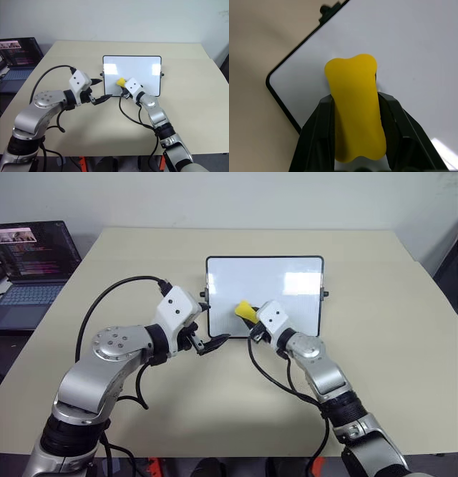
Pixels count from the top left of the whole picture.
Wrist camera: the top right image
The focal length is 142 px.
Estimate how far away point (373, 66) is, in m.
0.093
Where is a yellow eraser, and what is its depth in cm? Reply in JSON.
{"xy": [355, 103], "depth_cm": 8.6}
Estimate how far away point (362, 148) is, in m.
0.082
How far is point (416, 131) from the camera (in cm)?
6.3
